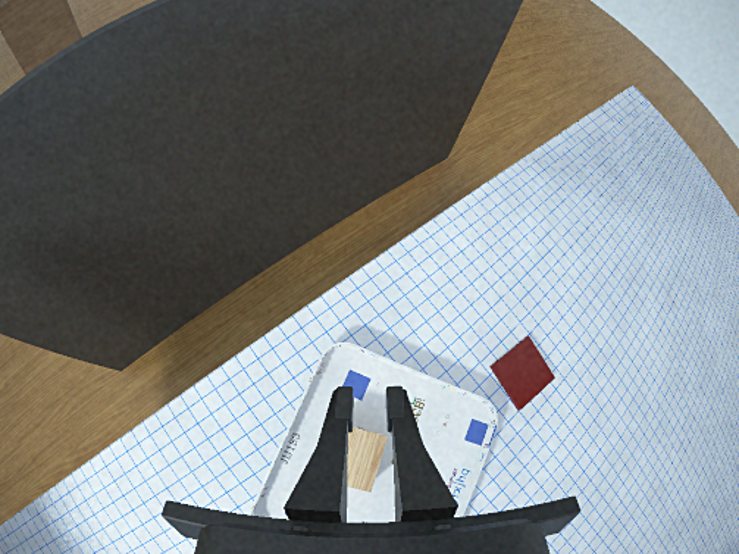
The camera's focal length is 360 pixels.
foreground pick, the block at (363, 457) vs the tile at (522, 372) ... The block
foreground pick, the tray at (438, 413) vs the point at (730, 350) ... The tray at (438, 413)
foreground pick, the point at (566, 172) vs the point at (171, 209) ... The point at (566, 172)
